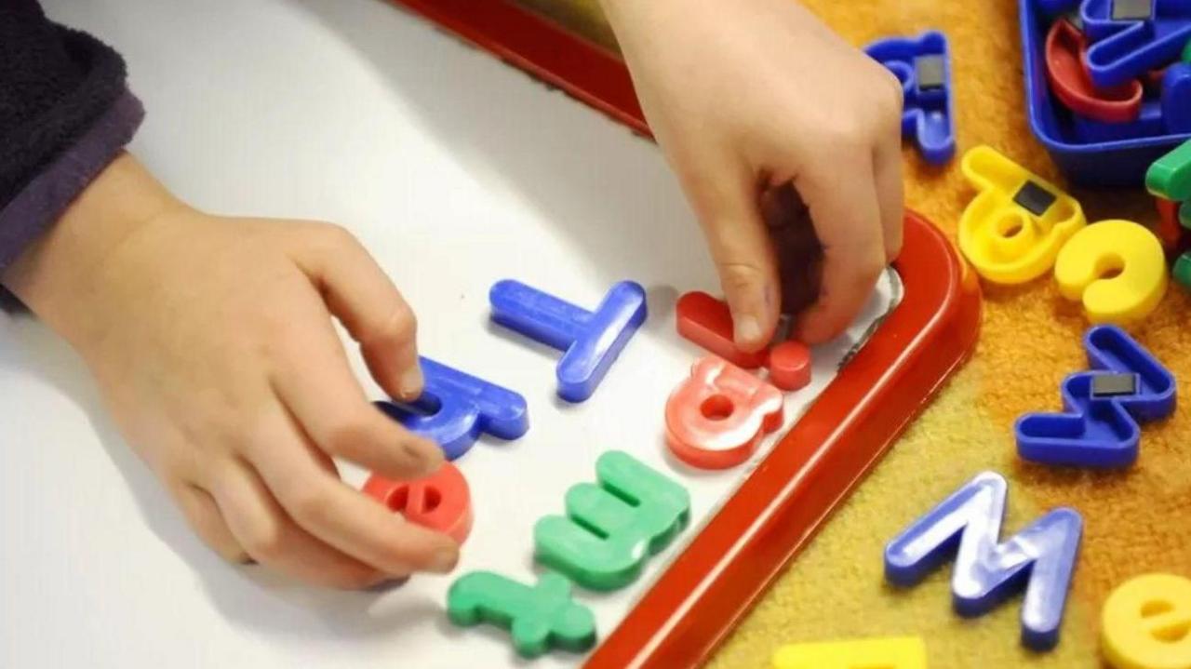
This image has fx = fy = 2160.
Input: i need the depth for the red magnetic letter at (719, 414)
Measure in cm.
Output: 47.6 centimeters
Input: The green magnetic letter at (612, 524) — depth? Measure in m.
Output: 0.457 meters
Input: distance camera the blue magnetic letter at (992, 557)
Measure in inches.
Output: 17.5 inches
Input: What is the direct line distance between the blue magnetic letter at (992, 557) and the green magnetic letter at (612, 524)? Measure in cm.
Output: 7.9 centimeters
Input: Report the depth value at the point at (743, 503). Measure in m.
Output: 0.460 meters
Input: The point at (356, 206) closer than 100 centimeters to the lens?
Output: yep
